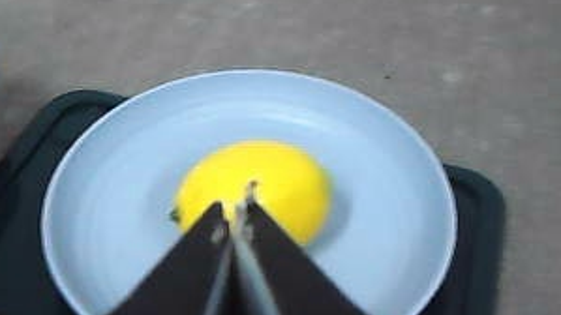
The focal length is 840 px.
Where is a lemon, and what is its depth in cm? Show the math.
Location: (289, 184)
Endpoints: (183, 180), (328, 196)
Size in pixels = sqrt((328 - 183)^2 + (196 - 180)^2) = 146 px
Physical size ≈ 6.9 cm
Depth = focal length * physical size / size in pixels = 840 * 6.9 / 146 = 39.7 cm
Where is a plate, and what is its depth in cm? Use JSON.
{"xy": [387, 240], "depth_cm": 41.7}
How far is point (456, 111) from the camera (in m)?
0.511
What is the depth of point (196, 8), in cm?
61.1
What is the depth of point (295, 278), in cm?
10.2
